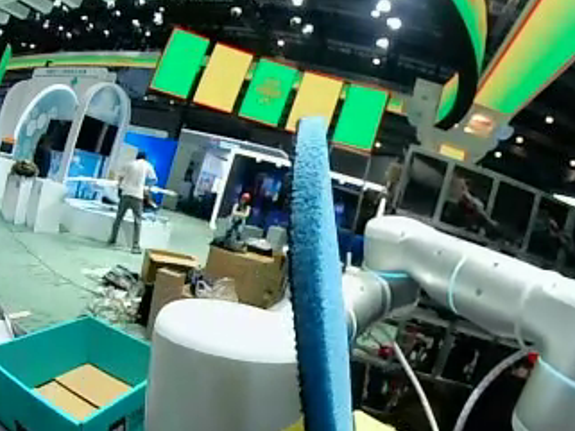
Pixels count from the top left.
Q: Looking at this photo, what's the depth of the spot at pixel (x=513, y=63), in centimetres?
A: 488.9 cm.
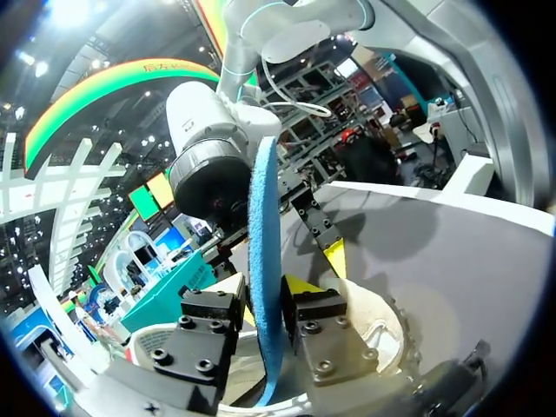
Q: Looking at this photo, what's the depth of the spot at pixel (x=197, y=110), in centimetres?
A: 20.4 cm.
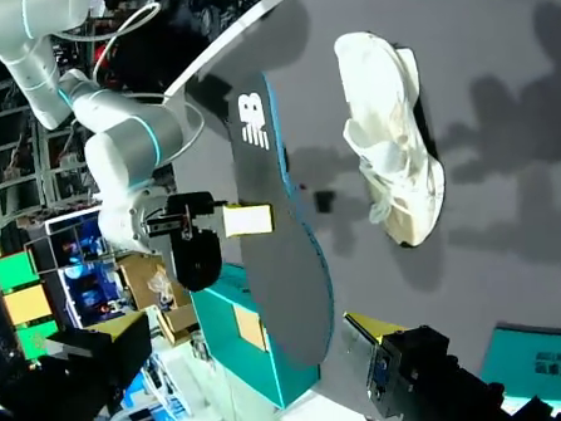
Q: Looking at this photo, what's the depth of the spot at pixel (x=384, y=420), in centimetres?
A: 47.0 cm.
